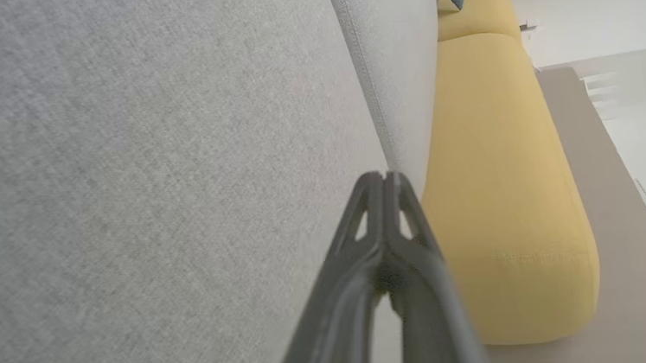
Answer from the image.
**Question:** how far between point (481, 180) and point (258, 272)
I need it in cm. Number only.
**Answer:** 79.9

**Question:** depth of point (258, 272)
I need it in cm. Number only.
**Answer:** 23.1

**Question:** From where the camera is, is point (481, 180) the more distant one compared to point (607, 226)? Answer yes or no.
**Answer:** No.

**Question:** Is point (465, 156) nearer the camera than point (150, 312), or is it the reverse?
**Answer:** point (150, 312)

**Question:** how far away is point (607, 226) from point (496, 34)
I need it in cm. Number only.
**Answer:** 84.4

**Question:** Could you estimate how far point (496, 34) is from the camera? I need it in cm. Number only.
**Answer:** 152.8

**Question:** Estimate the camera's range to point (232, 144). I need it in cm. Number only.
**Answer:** 22.1

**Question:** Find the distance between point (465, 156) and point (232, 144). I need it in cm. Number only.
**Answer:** 87.8

